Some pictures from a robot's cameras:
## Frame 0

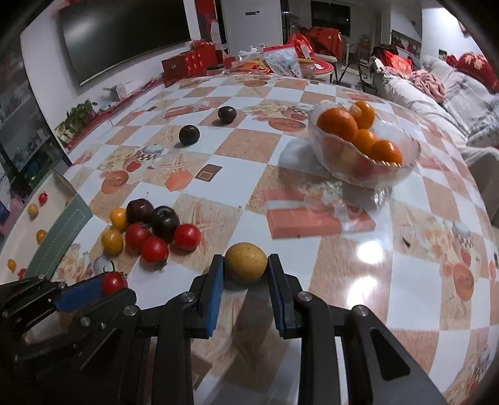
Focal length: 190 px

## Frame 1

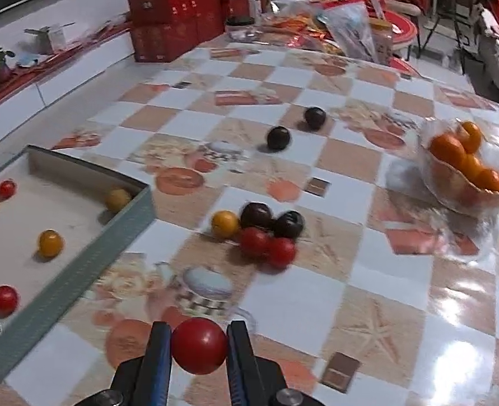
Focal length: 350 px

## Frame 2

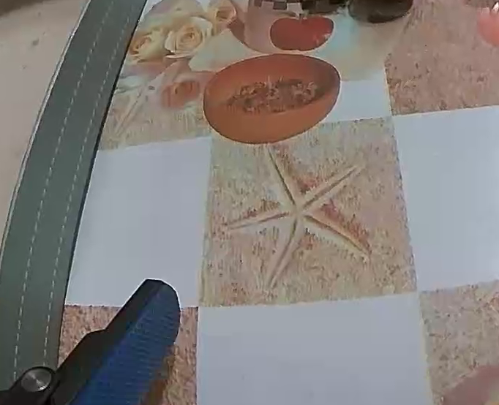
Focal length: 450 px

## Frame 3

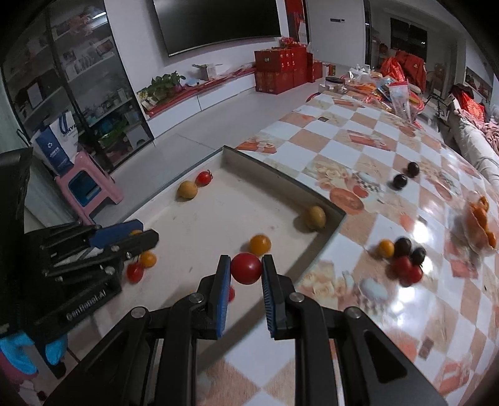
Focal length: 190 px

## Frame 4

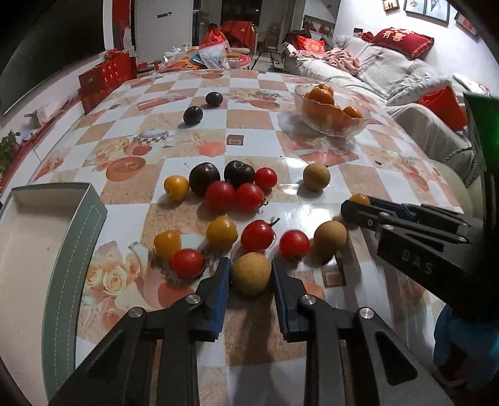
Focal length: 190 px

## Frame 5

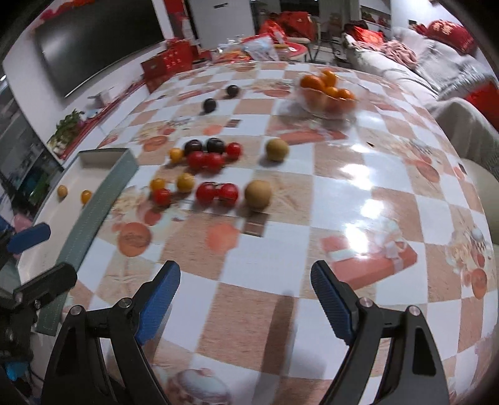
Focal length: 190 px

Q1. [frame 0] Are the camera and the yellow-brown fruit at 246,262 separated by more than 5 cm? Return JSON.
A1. {"answer": true}

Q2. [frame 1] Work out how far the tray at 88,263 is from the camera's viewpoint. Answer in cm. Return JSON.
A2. {"answer_cm": 23.3}

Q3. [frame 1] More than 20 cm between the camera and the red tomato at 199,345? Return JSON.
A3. {"answer": false}

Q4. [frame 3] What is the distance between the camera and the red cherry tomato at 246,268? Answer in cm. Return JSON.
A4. {"answer_cm": 11.2}

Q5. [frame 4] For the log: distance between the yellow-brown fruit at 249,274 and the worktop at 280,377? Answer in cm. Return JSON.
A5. {"answer_cm": 7.3}

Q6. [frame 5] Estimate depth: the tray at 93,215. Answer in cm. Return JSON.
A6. {"answer_cm": 18.6}

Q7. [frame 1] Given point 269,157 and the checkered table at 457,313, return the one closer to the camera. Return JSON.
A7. {"answer": "checkered table at 457,313"}

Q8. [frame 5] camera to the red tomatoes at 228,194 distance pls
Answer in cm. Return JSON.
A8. {"answer_cm": 17.6}

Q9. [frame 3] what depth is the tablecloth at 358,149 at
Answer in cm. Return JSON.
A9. {"answer_cm": 30.2}

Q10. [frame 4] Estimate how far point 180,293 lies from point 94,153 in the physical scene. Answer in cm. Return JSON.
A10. {"answer_cm": 23.4}

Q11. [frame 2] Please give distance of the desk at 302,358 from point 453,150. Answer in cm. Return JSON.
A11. {"answer_cm": 8.3}

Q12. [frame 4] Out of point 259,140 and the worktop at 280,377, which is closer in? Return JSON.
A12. {"answer": "worktop at 280,377"}

